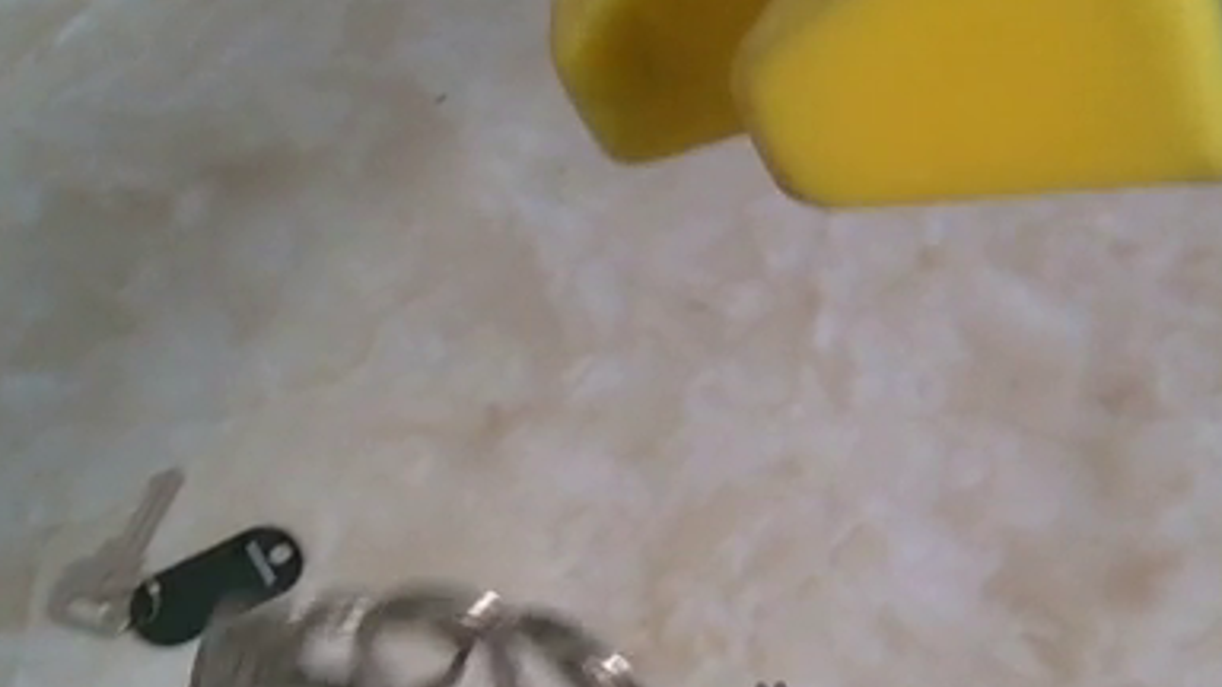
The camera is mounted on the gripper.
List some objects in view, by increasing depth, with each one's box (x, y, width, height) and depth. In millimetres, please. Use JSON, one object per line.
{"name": "black key tag", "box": [130, 525, 176, 121], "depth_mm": 348}
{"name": "silver key", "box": [48, 468, 137, 168], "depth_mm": 349}

